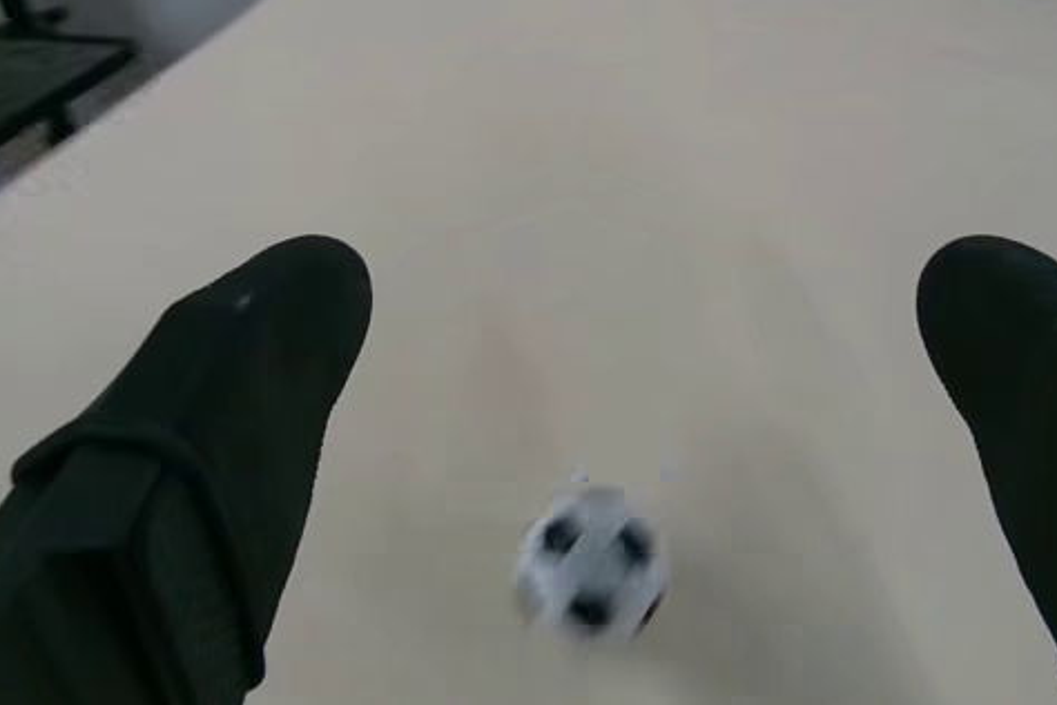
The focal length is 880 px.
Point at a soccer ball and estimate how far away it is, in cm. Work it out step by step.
Position in the image: (589, 565)
Opposite edges: (564, 634), (625, 495)
Apparent span = √((625 − 564)² + (634 − 495)²) = 152 px
Physical span ≈ 2.6 cm
Depth = focal length × physical span / apparent span = 880 × 2.6 / 152 = 15.1 cm
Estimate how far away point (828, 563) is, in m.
0.15
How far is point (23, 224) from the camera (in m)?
0.21
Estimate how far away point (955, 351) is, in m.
0.10
